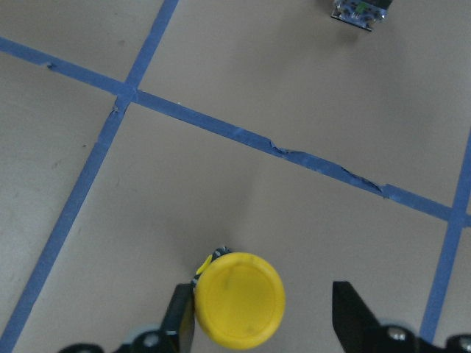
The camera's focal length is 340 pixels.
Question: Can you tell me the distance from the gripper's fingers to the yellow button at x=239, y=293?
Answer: Approx. 2.3 cm.

